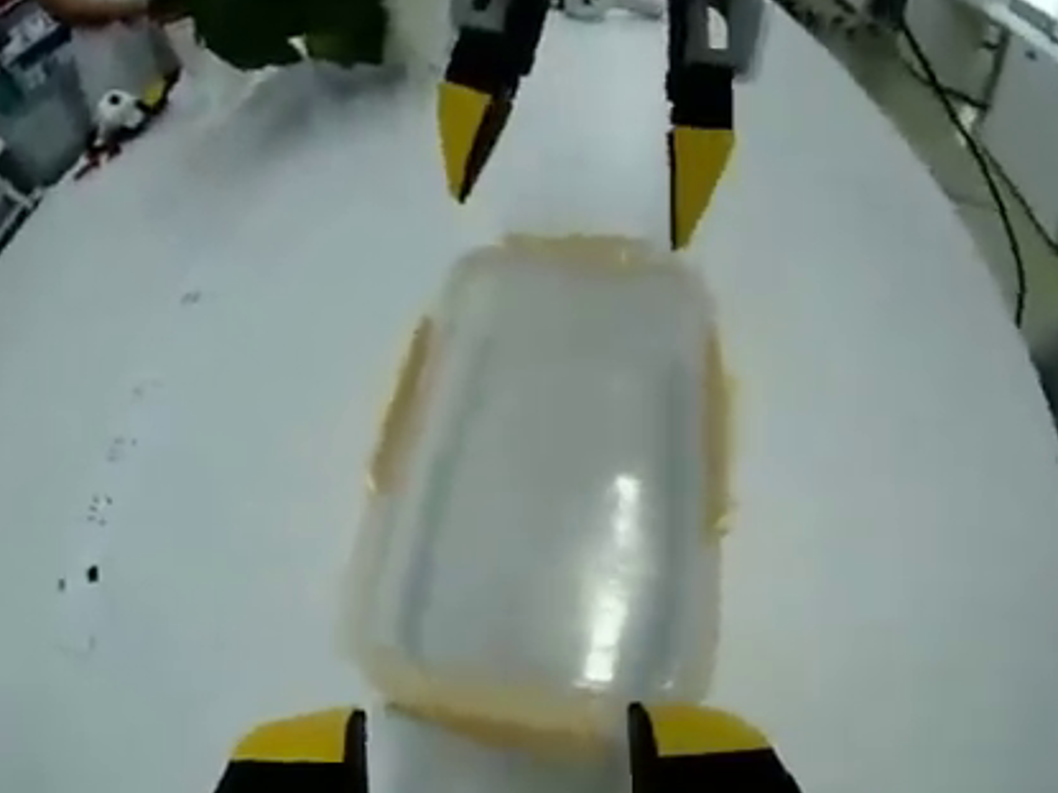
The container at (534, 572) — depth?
22.6 cm.
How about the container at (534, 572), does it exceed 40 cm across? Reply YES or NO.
NO.
